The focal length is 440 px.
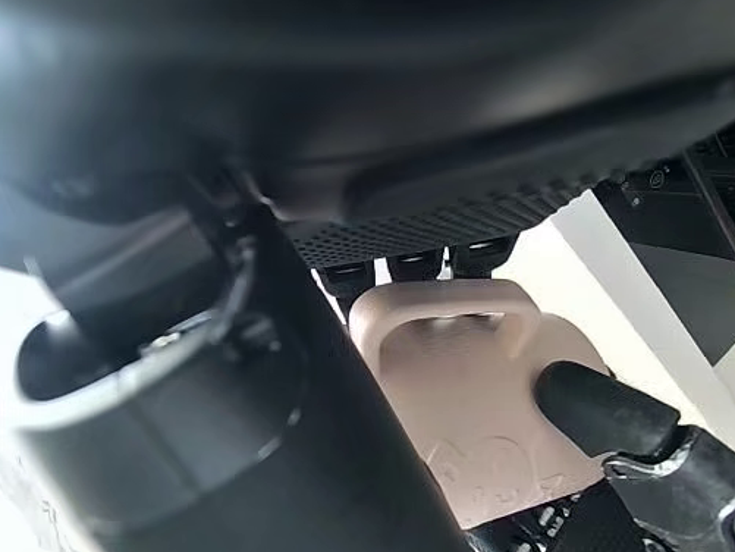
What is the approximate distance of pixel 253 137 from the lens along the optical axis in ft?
0.180

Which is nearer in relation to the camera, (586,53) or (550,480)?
(586,53)

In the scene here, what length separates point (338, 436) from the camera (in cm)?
6.4

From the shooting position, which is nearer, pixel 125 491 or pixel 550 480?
pixel 125 491

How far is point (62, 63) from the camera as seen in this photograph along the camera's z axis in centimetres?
4.6

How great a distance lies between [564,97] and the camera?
55mm

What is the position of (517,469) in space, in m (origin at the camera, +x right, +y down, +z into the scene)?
(0.045, 0.058, 0.130)

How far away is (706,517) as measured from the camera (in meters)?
0.109

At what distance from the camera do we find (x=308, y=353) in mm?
63

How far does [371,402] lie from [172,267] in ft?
0.118

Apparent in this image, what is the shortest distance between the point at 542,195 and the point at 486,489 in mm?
94

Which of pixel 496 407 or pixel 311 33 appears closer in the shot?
pixel 311 33

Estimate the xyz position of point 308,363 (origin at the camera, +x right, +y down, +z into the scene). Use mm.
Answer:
(-8, 13, 63)

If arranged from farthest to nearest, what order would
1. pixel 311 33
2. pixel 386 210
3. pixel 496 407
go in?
1. pixel 496 407
2. pixel 386 210
3. pixel 311 33

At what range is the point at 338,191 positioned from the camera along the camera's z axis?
2.45 inches

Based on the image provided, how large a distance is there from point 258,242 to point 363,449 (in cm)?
3.5

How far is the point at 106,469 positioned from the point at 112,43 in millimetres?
48

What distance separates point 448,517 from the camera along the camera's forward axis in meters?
0.076

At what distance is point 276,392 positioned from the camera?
60 millimetres

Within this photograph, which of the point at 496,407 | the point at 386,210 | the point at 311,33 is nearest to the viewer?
the point at 311,33

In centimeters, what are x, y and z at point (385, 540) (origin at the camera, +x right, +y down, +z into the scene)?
(0.3, 3.9, 6.3)
